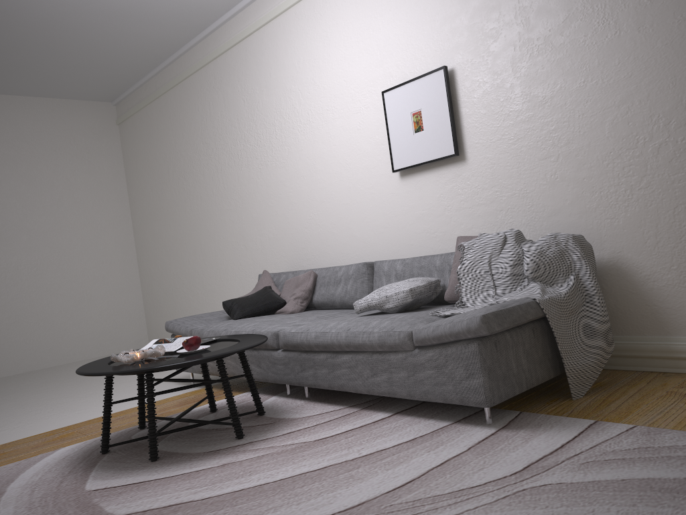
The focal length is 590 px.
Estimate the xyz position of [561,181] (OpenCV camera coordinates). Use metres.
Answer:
(1.10, -0.43, 3.34)

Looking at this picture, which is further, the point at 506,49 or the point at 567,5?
the point at 506,49

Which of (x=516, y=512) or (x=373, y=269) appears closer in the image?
(x=516, y=512)

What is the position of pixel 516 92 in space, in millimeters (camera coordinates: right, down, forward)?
(877, -974, 3487)

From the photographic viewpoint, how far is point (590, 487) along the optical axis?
1.80 metres

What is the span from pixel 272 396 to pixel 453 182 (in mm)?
1783

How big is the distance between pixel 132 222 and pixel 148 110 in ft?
5.07

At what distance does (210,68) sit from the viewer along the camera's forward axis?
5.95 metres

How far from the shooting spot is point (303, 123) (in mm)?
4963

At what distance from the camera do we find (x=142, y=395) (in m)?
3.27

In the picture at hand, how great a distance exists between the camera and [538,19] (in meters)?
3.33

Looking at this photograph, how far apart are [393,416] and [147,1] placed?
166 inches

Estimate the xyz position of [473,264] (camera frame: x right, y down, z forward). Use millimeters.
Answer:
(572, 34, 3183)

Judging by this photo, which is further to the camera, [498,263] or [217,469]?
[498,263]

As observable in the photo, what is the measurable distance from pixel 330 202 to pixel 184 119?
2570 mm

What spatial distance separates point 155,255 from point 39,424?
366 cm

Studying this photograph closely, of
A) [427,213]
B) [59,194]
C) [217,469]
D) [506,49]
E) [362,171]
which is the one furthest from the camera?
[59,194]

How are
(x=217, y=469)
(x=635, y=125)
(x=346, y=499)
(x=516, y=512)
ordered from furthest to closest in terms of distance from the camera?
(x=635, y=125), (x=217, y=469), (x=346, y=499), (x=516, y=512)

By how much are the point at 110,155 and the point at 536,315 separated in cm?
663

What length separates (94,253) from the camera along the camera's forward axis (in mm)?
7422

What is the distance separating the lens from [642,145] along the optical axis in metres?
3.00

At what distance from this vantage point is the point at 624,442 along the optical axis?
212 cm

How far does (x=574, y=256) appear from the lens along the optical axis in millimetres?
2996
